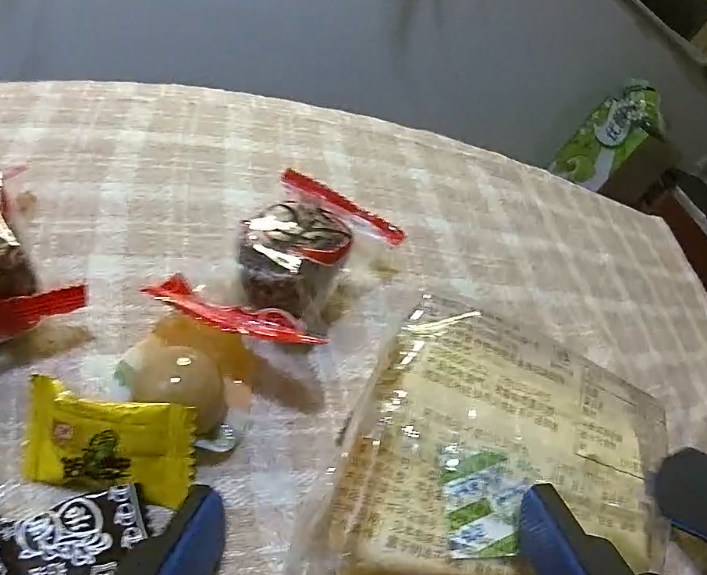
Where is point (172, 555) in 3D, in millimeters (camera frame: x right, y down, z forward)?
(-36, 51, 79)

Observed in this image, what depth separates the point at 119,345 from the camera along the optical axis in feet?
0.43

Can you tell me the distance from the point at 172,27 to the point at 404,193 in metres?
0.51

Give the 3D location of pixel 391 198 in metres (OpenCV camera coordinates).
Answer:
(0.018, -0.044, 0.232)

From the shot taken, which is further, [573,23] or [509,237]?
[573,23]

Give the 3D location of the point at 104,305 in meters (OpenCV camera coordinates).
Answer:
(-0.079, 0.003, 0.138)

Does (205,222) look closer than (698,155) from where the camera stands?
Yes

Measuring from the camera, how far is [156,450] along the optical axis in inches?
4.24

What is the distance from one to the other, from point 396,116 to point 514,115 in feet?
0.74

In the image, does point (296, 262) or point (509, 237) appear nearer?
point (296, 262)

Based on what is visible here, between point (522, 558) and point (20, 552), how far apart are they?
12.7 cm

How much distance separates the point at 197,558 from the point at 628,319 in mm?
270

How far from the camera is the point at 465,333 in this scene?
0.14 meters

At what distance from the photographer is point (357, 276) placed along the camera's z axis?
189mm

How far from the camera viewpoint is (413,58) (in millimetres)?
683

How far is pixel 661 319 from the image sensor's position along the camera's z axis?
0.936ft

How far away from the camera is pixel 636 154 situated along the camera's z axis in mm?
749

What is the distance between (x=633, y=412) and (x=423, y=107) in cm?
71.0

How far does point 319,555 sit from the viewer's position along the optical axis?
0.12 meters

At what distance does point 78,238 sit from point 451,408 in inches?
5.34

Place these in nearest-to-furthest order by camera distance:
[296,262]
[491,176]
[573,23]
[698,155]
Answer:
[296,262] → [491,176] → [573,23] → [698,155]

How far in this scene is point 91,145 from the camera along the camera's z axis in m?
0.18

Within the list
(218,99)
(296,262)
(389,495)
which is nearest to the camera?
(389,495)
